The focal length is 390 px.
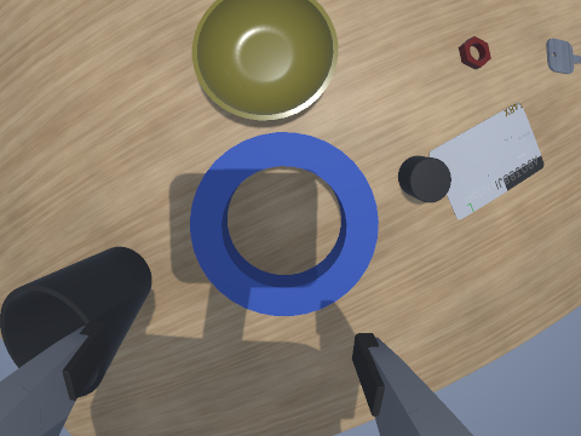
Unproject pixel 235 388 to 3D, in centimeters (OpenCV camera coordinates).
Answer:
(-4.3, 13.4, 28.5)

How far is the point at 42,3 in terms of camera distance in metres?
0.223

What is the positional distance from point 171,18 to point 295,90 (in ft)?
0.325

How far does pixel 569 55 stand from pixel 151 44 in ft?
1.021

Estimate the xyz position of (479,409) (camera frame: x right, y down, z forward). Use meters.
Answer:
(0.584, 0.584, 1.000)

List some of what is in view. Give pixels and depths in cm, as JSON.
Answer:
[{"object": "cylinder", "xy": [425, 178], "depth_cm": 22.7}, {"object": "key", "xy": [563, 57], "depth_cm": 23.3}, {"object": "nut", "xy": [481, 50], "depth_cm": 23.2}, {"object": "cup", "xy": [90, 293], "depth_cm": 17.5}, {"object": "card", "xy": [489, 159], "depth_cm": 25.1}, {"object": "bowl", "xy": [265, 56], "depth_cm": 23.3}]

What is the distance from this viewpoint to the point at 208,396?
11.30 inches

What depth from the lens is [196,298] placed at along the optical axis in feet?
0.884

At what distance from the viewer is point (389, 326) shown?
276 millimetres

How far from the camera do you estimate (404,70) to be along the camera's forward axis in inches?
9.43

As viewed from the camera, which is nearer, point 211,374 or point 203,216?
point 203,216

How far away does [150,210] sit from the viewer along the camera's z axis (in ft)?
0.840

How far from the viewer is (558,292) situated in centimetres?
27.4

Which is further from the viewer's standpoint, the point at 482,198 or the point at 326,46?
the point at 482,198

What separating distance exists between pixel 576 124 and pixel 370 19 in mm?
183

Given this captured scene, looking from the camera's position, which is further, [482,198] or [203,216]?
[482,198]

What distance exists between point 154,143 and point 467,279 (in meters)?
0.244

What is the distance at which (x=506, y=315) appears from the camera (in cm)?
27.7
